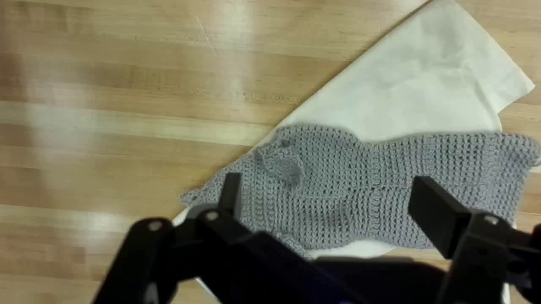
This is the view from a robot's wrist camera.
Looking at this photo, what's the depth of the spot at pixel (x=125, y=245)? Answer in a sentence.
The estimated depth of the spot at pixel (x=125, y=245) from the camera is 9.5 cm.
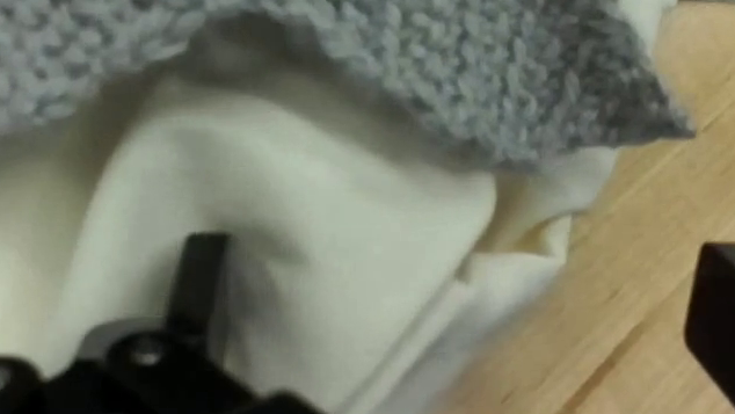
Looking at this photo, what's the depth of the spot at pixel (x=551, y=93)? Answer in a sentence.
The estimated depth of the spot at pixel (x=551, y=93) from the camera is 16.5 cm.
